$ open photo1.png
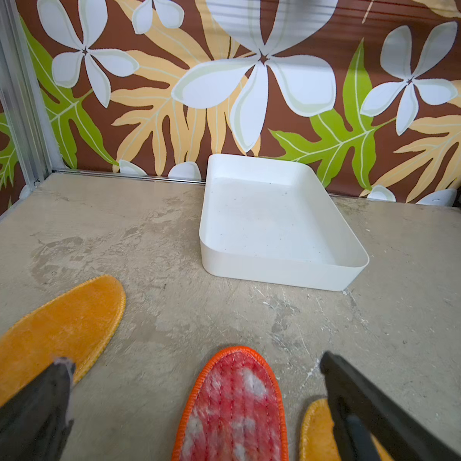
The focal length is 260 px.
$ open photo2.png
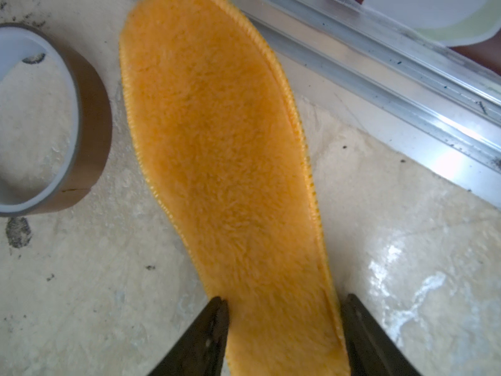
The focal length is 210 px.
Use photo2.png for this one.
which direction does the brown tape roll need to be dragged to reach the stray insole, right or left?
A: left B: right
B
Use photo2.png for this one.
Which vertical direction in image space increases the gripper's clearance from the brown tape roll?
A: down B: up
A
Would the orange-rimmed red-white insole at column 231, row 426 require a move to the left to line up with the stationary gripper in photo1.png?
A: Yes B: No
A
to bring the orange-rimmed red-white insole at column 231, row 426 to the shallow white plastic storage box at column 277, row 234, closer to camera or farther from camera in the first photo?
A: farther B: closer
A
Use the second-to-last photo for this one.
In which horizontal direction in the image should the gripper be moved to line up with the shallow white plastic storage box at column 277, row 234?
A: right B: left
A
